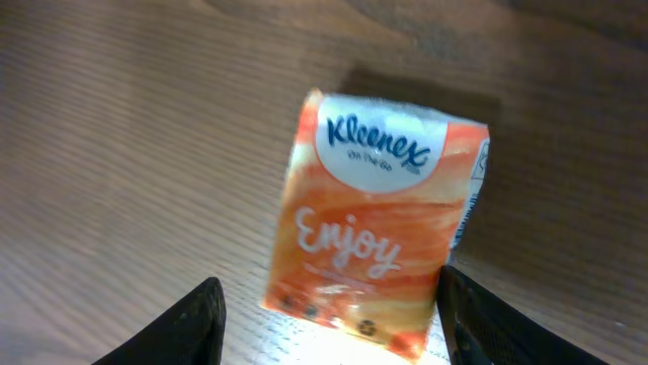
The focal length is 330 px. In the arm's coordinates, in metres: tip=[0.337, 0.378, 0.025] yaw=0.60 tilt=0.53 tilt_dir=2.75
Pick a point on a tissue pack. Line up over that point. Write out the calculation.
Tissue pack: pixel (380, 233)
Where the gripper would land: (321, 301)
Offset right in the picture ≈ 0.018 m
Offset up in the picture ≈ 0.021 m
Picture right, in the arm's axes = (cos(yaw), sin(yaw)) = (cos(0.60), sin(0.60)) = (0.825, 0.565)
Picture up, in the arm's axes = (-sin(yaw), cos(yaw)) = (-0.565, 0.825)
Move = offset right × picture right + offset up × picture up = 0.018 × (0.825, 0.565) + 0.021 × (-0.565, 0.825) = (0.003, 0.027) m
Target = tip + move = (0.337, 0.378) + (0.003, 0.027) = (0.340, 0.405) m
Distance to move = √(0.003² + 0.027²) = 0.027 m
Lined up before moving (within 0.02 m)? 0.027 ≥ 0.02, so no
